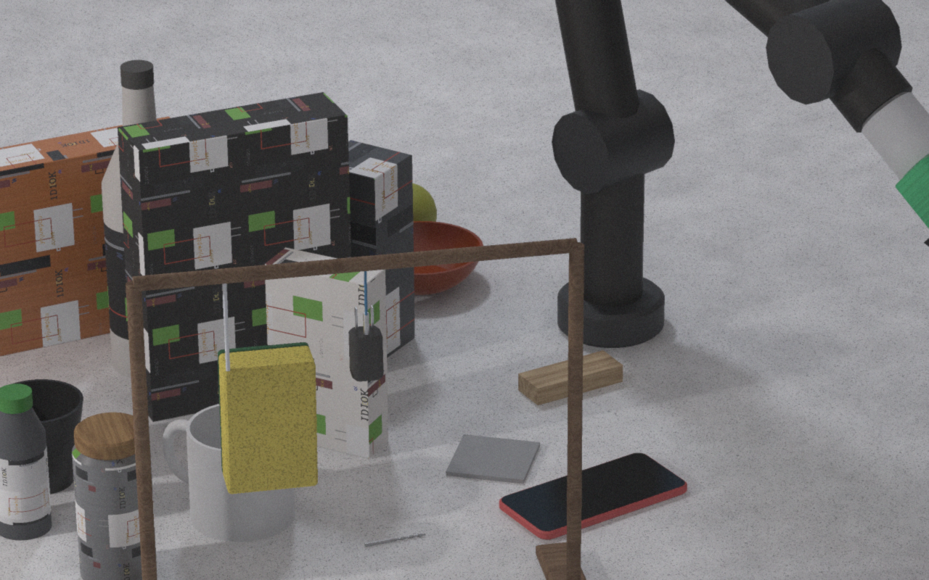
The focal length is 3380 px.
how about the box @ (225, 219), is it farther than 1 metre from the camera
yes
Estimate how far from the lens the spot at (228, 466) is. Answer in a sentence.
Its depth is about 2.7 metres.
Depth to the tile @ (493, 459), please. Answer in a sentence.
Its depth is about 3.0 metres.
